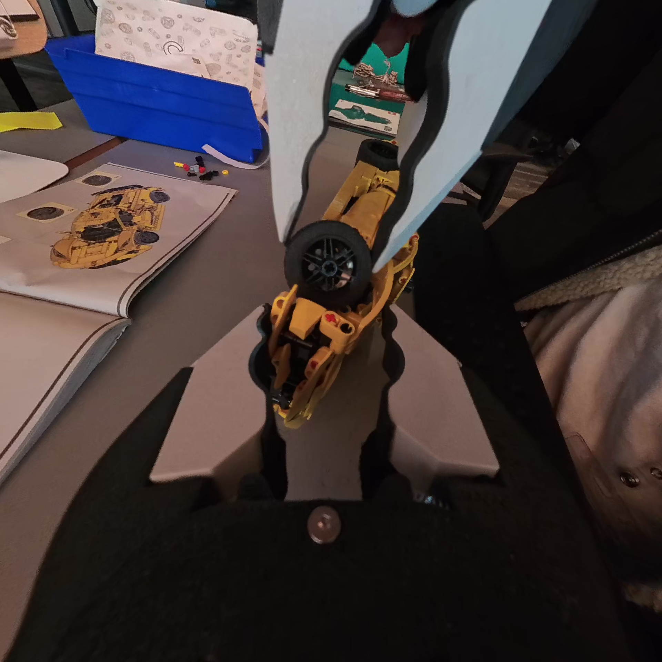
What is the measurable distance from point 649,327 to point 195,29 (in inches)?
27.87

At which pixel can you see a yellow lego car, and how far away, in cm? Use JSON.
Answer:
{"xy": [361, 208], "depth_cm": 18.1}

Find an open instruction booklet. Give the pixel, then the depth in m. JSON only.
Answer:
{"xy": [107, 229], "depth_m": 0.299}

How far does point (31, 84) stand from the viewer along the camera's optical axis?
7.057ft

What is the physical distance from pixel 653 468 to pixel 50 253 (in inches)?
19.60

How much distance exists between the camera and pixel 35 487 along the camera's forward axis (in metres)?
0.163

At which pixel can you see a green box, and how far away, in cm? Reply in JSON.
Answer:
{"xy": [369, 103], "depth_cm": 80.2}

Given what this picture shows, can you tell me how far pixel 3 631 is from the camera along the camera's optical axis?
5.07 inches

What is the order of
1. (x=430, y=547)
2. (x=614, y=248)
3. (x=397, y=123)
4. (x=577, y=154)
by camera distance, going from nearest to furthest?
1. (x=430, y=547)
2. (x=614, y=248)
3. (x=577, y=154)
4. (x=397, y=123)

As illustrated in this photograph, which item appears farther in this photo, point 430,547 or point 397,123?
point 397,123

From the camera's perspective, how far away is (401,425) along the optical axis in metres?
0.072

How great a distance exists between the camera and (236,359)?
0.095m

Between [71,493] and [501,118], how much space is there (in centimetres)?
28.1

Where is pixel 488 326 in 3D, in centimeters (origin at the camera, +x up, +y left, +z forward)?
(0.5, -15.3, 26.9)

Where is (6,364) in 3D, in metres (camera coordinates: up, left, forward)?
(-0.023, 0.224, 0.192)

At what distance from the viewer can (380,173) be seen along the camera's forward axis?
211 mm

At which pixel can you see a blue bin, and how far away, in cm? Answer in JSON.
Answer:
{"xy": [161, 100], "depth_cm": 40.4}

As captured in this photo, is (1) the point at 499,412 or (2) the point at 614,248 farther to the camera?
(2) the point at 614,248

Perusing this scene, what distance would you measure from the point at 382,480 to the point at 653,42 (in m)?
0.370

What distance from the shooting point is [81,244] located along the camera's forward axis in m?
0.275

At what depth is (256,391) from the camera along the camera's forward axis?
0.268ft

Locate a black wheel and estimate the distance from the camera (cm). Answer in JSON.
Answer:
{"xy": [328, 265], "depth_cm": 12.7}
